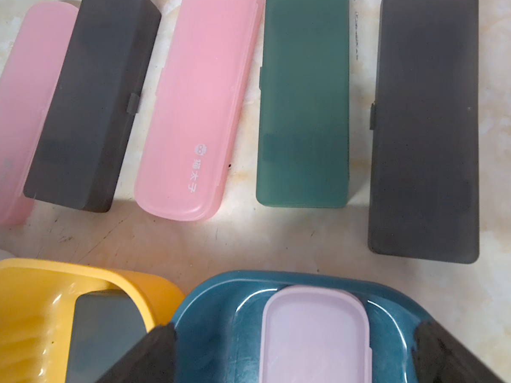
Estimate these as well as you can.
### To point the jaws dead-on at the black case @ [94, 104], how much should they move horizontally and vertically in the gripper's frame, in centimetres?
19.0 cm left / 3.2 cm up

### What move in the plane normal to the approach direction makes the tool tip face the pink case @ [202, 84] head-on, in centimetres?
8.6 cm left / 4.8 cm up

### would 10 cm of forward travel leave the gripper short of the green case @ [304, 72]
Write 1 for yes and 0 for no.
1

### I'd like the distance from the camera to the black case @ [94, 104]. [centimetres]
approximately 26.8 cm

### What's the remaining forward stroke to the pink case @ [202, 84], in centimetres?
approximately 20.6 cm

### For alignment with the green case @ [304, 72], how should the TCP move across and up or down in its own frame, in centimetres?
0.5 cm right / 6.0 cm up

